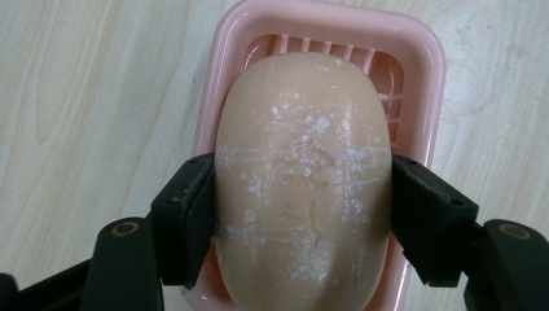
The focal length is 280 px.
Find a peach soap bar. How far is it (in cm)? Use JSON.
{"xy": [303, 175], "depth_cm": 7.4}
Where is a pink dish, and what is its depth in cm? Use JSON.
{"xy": [427, 77], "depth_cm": 10.1}
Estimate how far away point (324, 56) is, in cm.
8.5
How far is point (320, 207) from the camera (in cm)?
7.4
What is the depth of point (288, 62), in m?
0.08
